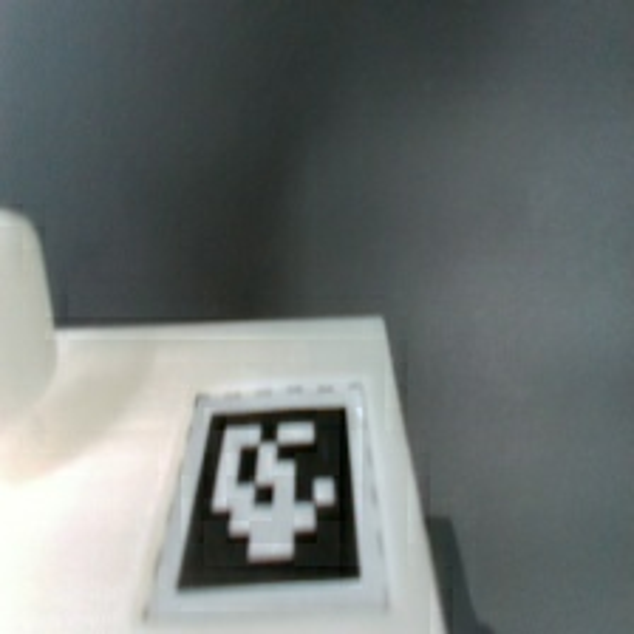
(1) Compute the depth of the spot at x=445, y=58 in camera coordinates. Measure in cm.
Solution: 11.3 centimetres
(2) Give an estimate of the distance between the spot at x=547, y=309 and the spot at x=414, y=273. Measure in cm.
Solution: 4.0 centimetres
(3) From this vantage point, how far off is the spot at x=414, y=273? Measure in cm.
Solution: 12.8 centimetres
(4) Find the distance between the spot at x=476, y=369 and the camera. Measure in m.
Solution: 0.136 metres
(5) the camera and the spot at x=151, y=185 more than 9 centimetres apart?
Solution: yes
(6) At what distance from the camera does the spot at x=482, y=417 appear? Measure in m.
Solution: 0.140 metres
